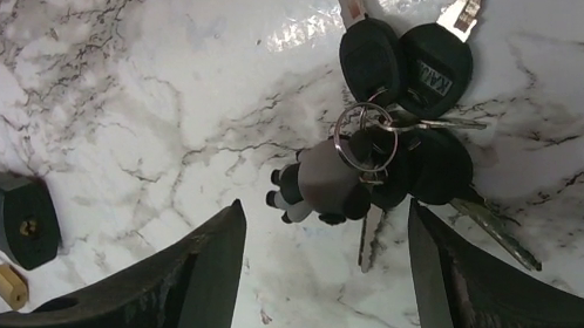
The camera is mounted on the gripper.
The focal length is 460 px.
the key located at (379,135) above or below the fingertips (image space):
above
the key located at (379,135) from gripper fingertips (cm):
3.2
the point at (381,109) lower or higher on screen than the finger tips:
higher
